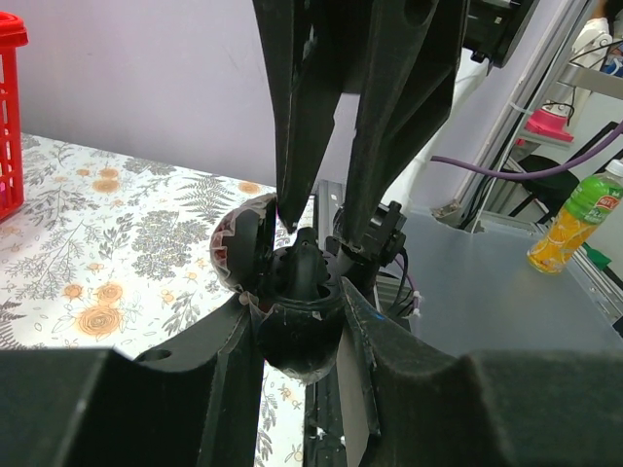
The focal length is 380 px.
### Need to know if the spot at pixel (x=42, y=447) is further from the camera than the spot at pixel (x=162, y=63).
Nope.

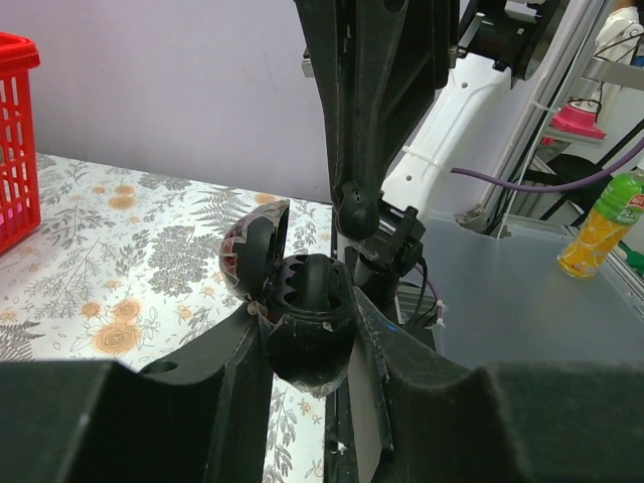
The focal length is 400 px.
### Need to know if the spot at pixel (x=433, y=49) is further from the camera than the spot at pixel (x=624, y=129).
Nope.

